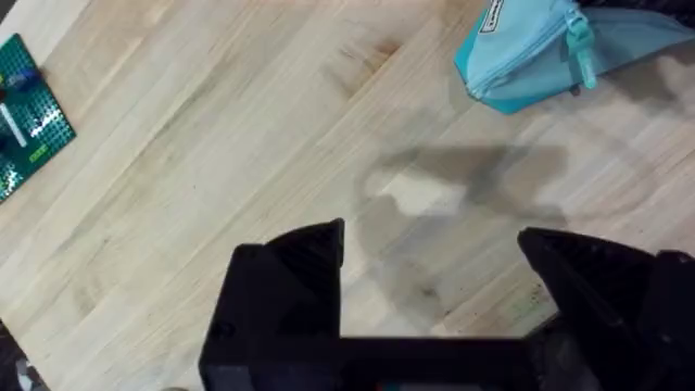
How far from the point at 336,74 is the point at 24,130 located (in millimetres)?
424

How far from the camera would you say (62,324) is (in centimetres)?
52.5

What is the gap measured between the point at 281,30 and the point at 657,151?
376 millimetres

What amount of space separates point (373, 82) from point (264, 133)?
131 mm

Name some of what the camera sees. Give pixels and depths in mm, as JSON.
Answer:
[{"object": "green plate", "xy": [24, 129], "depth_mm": 516}, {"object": "bag", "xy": [521, 60], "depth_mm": 308}]

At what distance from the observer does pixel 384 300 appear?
0.41m

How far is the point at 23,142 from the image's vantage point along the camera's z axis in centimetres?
51.8

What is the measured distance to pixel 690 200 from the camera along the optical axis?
1.121 ft

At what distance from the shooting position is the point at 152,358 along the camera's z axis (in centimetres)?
49.3

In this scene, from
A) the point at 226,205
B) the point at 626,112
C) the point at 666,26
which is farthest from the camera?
the point at 226,205

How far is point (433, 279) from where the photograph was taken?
401 mm

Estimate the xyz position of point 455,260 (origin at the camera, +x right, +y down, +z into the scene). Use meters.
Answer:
(0.111, 0.060, 0.394)

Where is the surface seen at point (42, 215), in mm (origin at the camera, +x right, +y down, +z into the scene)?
(-398, 21, 522)

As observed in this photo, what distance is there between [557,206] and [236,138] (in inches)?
13.31

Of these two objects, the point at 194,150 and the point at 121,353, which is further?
the point at 121,353

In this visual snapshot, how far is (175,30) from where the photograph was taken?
0.46 metres

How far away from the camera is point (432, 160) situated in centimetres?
39.4

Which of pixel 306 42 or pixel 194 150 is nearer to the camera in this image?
pixel 306 42
